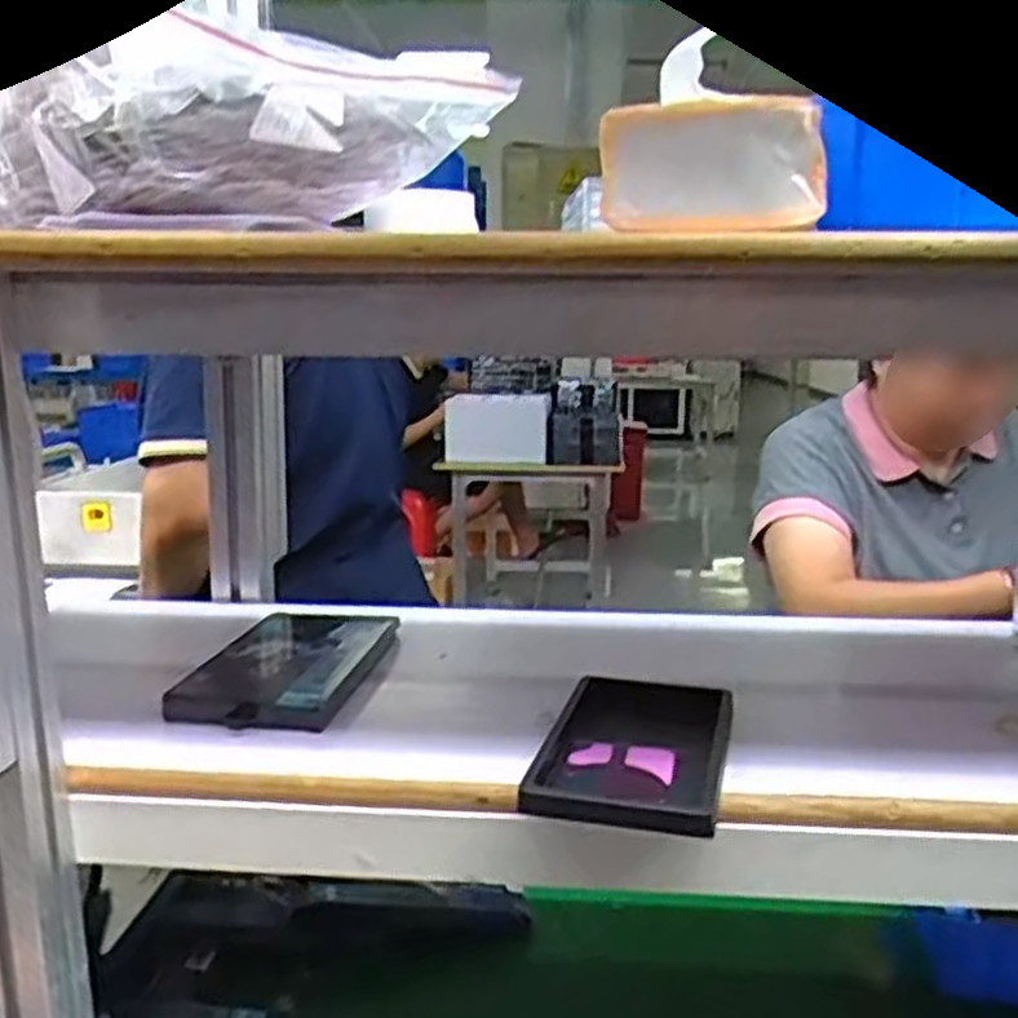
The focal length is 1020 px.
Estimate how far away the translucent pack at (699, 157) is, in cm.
44.3
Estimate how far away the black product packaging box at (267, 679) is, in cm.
66.7
